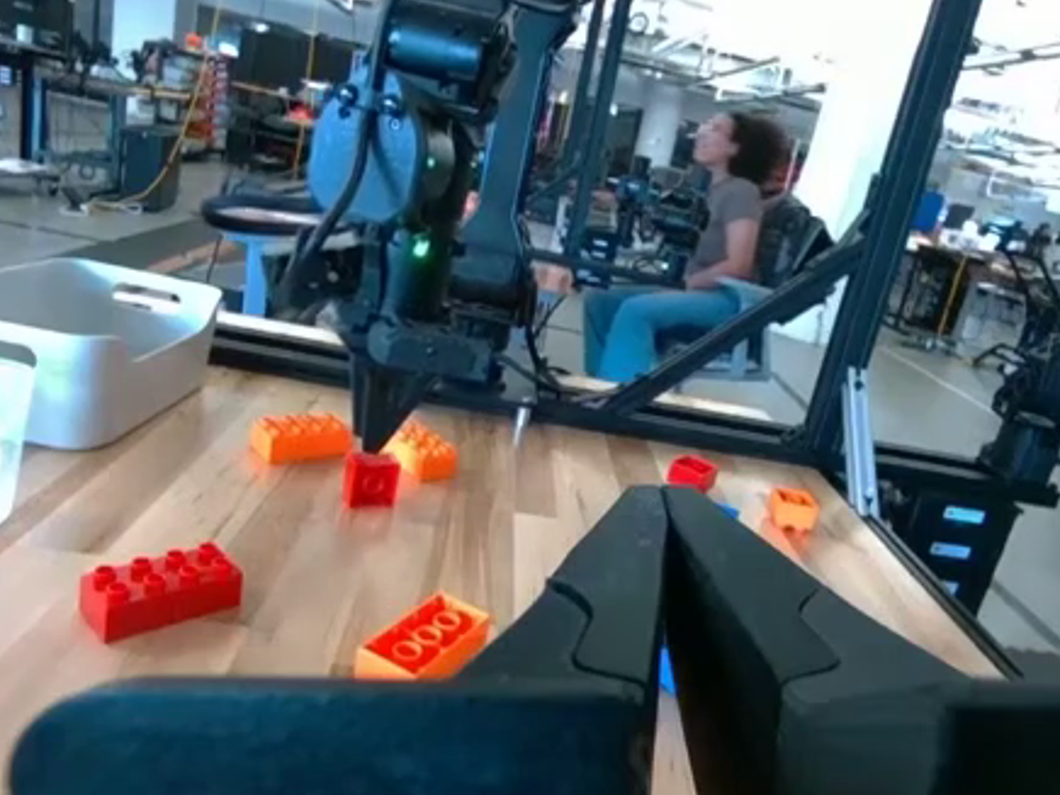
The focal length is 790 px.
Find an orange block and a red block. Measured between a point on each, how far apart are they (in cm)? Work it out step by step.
Orange block: at (426, 647), depth ≈ 37.6 cm
Red block: at (139, 596), depth ≈ 36.6 cm
Gap across the image ≈ 13.5 cm
Depth gap = 37.6 - 36.6 = 1.0 cm
Straight-line distance = sqrt(gap across the image^2 + depth gap^2) = sqrt(13.5^2 + 1.0^2) = 13.5 cm
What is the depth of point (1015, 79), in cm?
436.8
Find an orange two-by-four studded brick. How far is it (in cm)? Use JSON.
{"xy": [419, 450], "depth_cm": 59.9}
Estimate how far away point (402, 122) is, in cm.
40.1
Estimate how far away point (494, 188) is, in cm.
68.2
